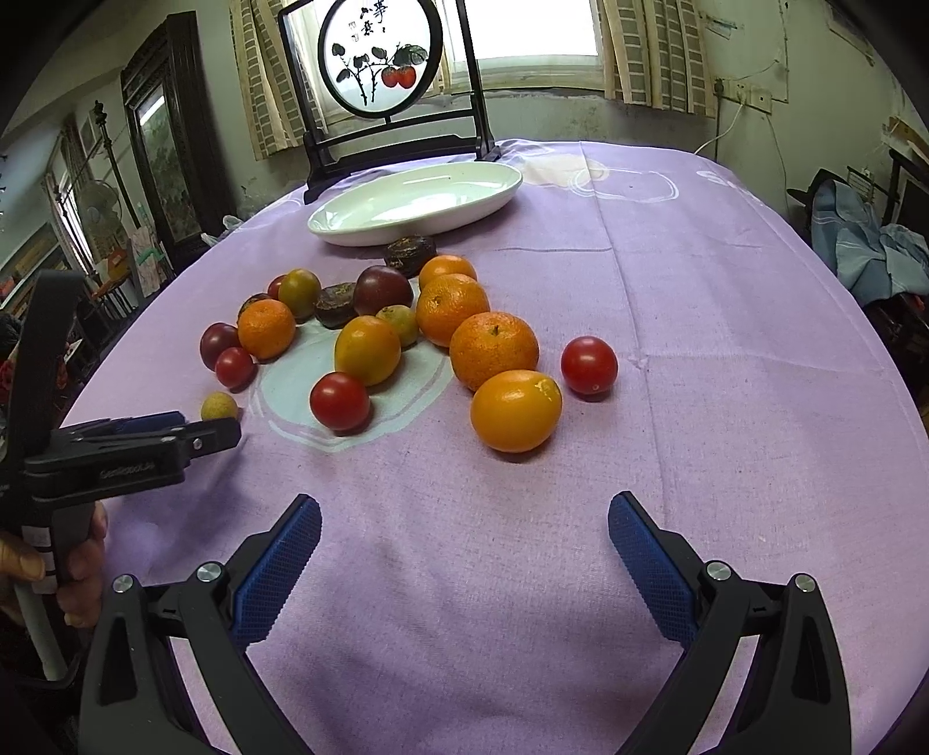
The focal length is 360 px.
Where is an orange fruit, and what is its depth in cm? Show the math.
Position in the image: (488, 344)
Edge pixels: (450, 361), (532, 332)
Span in pixels = sqrt((532 - 450)^2 + (361 - 332)^2) = 87 px
Physical span: about 4.3 cm
Depth = focal length * physical span / span in pixels = 360 * 4.3 / 87 = 17.8 cm
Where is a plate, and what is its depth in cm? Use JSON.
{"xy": [430, 200], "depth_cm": 40.8}
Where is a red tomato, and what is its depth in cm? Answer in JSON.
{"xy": [588, 360], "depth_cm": 16.2}
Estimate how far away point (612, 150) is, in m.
0.487
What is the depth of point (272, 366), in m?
0.233
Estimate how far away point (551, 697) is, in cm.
8.8
